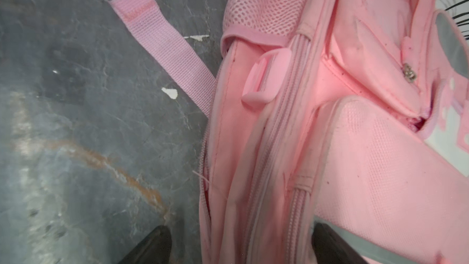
[request] After mirroring the image horizontally, which of the two has the larger x coordinate, the pink buckle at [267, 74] or the metal zip slider? Answer in JSON.
[reply] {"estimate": "the pink buckle"}
[request] True or false: from the camera, it is false that the pink buckle is right of the metal zip slider? Answer in JSON.
[reply] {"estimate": "true"}
